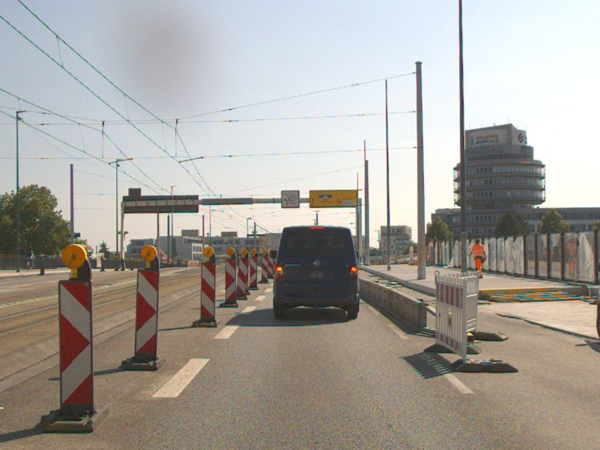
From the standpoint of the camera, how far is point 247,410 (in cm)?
862

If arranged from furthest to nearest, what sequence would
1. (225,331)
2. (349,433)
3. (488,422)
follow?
1. (225,331)
2. (488,422)
3. (349,433)

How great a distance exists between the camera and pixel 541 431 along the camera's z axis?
25.2 feet

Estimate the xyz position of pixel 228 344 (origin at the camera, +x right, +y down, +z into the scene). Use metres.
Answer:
(-1.12, 1.81, 14.51)

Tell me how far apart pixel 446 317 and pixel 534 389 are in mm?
3355

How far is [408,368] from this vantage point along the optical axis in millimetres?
11676

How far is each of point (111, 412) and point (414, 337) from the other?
28.0ft

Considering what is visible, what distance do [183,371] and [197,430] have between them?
3.76 m

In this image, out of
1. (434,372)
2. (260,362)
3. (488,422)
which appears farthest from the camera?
(260,362)

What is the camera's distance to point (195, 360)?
12.3 m

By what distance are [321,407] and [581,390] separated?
3138 millimetres

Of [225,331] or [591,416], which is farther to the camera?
[225,331]

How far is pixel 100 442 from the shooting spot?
7.21 m

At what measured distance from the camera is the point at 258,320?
770 inches

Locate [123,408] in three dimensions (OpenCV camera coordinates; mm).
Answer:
(-1674, 1656, 8697)

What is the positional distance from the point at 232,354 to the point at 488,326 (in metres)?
7.13

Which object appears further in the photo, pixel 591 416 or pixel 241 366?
pixel 241 366

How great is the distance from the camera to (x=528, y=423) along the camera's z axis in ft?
26.4

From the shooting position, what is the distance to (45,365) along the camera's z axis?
11676 mm

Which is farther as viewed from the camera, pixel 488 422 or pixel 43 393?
pixel 43 393

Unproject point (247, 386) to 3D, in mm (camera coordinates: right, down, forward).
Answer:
(-587, 1710, 10151)

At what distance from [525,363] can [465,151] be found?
19.9 metres

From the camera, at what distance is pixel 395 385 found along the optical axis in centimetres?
1024
